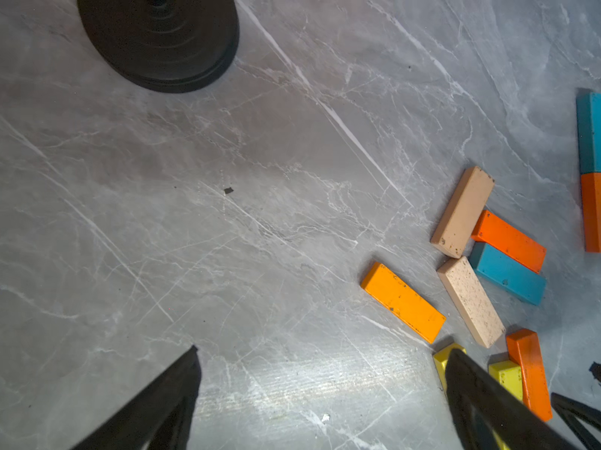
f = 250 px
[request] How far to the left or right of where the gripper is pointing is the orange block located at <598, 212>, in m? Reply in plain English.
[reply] The lateral move that lines the hand up with the orange block located at <598, 212> is 0.324 m right.
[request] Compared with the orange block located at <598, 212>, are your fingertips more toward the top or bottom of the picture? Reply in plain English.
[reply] The fingertips are nearer the bottom of the picture than the orange block located at <598, 212>.
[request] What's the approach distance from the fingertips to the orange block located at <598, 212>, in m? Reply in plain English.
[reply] The along-axis distance from the fingertips to the orange block located at <598, 212> works out to 0.207 m.
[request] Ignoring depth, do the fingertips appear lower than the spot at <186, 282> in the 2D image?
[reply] Yes.
